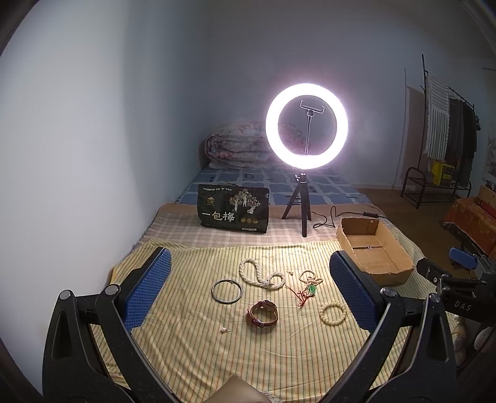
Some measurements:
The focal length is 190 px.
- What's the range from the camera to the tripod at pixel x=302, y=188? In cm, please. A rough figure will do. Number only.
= 60
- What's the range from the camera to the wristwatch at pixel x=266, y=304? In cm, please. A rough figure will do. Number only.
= 35
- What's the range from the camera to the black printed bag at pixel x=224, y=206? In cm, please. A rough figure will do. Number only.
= 62
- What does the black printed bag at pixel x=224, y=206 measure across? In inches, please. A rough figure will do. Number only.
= 6
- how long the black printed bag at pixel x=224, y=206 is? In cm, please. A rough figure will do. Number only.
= 24
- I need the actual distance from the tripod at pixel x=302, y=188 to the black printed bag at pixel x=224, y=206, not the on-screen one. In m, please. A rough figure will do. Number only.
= 0.26
